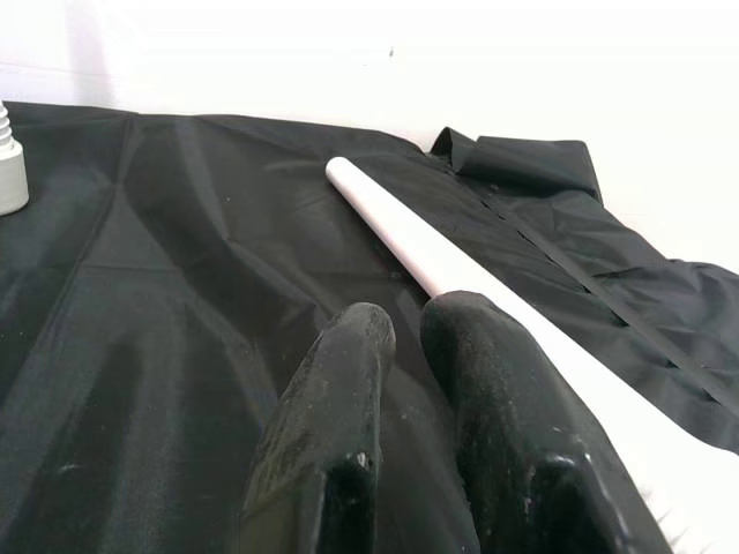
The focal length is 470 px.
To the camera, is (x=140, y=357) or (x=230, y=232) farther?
(x=230, y=232)

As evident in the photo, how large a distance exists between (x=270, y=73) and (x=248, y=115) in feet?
0.197

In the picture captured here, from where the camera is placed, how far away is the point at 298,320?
0.725 feet

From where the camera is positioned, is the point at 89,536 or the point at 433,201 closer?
the point at 89,536

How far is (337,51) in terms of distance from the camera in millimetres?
508

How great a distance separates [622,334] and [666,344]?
28mm

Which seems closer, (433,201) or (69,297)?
(69,297)

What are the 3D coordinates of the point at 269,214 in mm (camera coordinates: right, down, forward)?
(-68, -38, 317)

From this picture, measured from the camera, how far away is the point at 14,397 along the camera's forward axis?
16.2cm

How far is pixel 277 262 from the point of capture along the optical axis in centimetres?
26.4

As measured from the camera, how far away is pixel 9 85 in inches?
17.02

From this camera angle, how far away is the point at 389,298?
257mm

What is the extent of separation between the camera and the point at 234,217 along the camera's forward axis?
0.296 meters

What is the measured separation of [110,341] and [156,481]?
0.237 feet

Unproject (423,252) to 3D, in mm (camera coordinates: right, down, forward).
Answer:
(29, -10, 256)

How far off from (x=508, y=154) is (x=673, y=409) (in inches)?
12.10

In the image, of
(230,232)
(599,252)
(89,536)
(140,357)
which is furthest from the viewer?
(599,252)

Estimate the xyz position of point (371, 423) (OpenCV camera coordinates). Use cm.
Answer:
(0.0, 2.0, 6.0)

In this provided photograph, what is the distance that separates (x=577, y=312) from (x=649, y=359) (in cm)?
4.9

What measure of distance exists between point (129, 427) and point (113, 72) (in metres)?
0.414

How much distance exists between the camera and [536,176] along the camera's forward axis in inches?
18.68

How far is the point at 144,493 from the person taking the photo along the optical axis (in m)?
0.143

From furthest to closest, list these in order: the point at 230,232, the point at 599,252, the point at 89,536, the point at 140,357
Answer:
the point at 599,252, the point at 230,232, the point at 140,357, the point at 89,536
